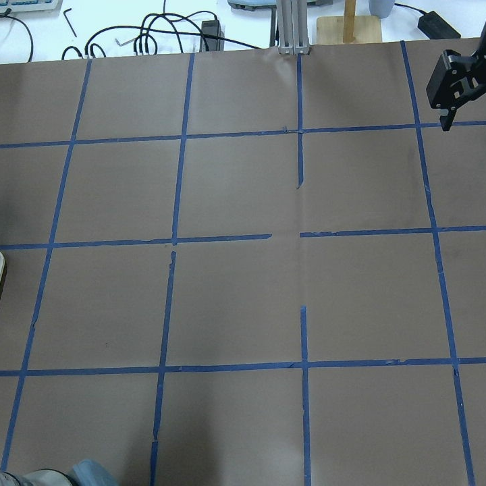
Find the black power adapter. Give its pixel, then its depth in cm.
(431, 24), 116.2 cm
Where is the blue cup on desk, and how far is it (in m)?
(380, 9), 1.179 m
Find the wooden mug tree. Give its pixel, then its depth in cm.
(348, 28), 114.4 cm
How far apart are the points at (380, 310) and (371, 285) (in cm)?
4.7
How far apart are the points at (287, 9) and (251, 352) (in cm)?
68.0
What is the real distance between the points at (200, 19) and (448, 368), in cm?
103.7
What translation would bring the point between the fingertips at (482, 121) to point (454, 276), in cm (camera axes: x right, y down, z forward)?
5.7, 20.7, 26.3
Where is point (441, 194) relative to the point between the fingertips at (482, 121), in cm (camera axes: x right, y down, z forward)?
5.6, 5.5, 33.1
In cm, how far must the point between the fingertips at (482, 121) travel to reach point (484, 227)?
34.4
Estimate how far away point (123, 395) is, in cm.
77.8
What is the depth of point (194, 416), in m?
0.761
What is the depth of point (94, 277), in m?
0.873
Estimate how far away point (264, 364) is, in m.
0.786
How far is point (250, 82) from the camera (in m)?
1.043
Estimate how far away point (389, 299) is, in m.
0.828
